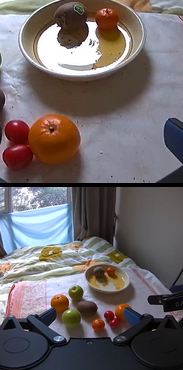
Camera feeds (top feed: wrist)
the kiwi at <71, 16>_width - 5.4 centimetres.
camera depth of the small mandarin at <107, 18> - 41.7 centimetres.
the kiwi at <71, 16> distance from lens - 41.1 centimetres.
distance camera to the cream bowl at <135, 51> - 35.1 centimetres.
